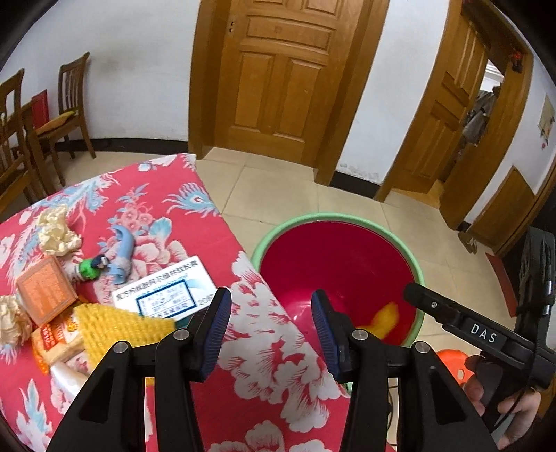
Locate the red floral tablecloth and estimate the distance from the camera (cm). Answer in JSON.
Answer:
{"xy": [156, 223], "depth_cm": 23.0}

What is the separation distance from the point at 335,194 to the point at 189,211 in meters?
1.228

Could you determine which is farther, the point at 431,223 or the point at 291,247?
the point at 431,223

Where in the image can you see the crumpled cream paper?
[57, 229]

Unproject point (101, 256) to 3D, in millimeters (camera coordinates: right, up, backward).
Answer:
(-172, -18, -164)

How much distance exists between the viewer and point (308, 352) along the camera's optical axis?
0.165 m

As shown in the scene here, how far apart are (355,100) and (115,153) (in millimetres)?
1758

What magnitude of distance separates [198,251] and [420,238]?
151.0 centimetres

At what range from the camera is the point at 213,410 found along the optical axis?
119 millimetres

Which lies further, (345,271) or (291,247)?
(345,271)

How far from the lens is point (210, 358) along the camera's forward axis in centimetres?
7.5

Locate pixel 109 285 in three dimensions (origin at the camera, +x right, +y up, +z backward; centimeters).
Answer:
(-16.4, -4.7, -16.5)

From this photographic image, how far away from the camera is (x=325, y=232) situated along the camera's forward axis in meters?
0.343

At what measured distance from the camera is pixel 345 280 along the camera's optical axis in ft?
1.356

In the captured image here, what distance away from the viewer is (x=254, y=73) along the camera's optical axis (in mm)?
1067

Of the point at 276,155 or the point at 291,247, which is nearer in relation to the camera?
the point at 291,247

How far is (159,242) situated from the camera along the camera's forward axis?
8.39 inches

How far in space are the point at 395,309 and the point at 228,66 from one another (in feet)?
4.943

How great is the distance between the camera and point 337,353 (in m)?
0.069
